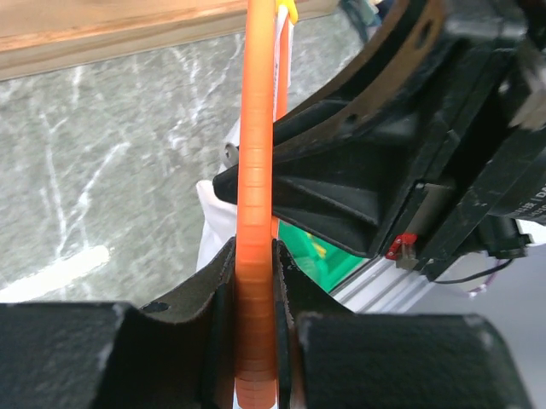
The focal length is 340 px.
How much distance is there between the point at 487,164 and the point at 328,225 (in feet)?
0.237

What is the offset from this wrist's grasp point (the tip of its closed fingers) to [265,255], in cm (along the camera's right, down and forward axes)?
(0.4, -0.3, -4.6)

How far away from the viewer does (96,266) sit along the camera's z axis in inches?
15.24

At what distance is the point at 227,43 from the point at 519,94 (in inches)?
20.72

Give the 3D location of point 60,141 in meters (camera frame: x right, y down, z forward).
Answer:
(-0.259, -0.080, 0.406)

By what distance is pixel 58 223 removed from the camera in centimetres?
38.4

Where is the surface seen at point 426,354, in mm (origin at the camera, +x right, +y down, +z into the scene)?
(15, 14, 32)

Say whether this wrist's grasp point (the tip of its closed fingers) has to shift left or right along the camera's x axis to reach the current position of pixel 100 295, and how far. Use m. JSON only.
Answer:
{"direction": "left", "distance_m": 0.192}

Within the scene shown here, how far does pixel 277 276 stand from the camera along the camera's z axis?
0.329 feet

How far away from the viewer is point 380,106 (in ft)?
0.319

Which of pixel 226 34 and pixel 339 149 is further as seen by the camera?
pixel 226 34

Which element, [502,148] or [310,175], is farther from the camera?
[310,175]

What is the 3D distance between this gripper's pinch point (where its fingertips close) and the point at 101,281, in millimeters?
312

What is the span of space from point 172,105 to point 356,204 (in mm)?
404

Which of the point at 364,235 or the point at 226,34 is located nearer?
the point at 364,235

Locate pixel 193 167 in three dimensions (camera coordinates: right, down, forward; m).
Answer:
(-0.108, -0.054, 0.458)

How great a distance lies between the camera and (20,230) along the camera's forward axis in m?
0.369

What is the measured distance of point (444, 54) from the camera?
80 millimetres

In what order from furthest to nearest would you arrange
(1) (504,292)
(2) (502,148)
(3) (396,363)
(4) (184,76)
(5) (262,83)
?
(1) (504,292)
(4) (184,76)
(5) (262,83)
(2) (502,148)
(3) (396,363)

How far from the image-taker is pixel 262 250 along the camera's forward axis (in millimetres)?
103

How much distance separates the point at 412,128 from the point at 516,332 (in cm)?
67.7

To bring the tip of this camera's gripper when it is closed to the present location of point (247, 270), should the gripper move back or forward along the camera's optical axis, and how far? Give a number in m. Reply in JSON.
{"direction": "back", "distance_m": 0.046}

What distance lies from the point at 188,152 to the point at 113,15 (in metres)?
0.223

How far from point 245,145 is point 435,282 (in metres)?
0.552

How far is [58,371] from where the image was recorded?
0.101 feet

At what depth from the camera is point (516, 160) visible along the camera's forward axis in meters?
0.089

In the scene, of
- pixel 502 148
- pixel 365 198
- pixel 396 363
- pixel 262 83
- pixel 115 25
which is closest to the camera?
pixel 396 363
